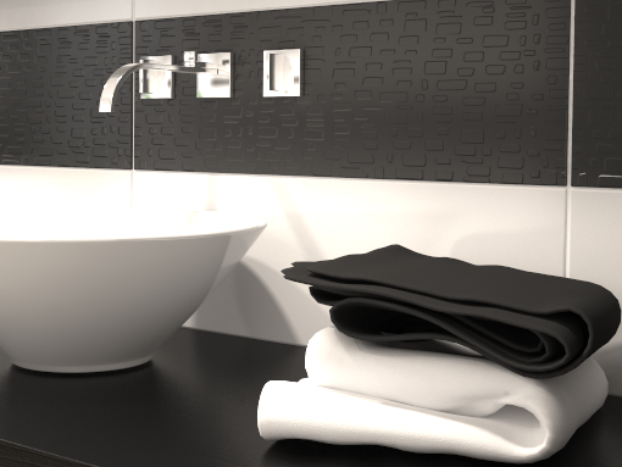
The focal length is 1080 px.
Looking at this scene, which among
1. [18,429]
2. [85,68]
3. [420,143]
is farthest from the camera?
[85,68]

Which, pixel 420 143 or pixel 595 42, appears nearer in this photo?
pixel 595 42

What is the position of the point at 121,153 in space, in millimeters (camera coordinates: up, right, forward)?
(152, -357, 2024)

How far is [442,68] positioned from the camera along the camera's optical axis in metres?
1.61

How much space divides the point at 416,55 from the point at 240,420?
63 cm

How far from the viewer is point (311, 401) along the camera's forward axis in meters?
1.19

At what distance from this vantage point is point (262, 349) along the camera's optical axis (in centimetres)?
176

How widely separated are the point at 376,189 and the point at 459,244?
0.17 meters

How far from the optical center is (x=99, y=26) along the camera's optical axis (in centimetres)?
204

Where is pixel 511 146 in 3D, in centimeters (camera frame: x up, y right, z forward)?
(12, 29, 155)

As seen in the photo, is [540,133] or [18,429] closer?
[18,429]

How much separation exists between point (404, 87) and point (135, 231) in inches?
21.6

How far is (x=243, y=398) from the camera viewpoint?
1436 millimetres

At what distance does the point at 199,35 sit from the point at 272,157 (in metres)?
0.27

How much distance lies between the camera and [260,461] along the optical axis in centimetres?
116

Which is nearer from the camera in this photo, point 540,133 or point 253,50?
point 540,133

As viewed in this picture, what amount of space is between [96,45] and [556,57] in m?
0.94

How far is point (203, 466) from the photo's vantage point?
44.9 inches

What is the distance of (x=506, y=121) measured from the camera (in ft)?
5.09

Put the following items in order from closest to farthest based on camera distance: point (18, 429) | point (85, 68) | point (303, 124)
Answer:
point (18, 429), point (303, 124), point (85, 68)

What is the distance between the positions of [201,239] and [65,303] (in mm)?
199

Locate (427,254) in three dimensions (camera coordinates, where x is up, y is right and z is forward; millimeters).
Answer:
(-31, 176, 1643)

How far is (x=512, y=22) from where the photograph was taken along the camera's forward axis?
1533 millimetres
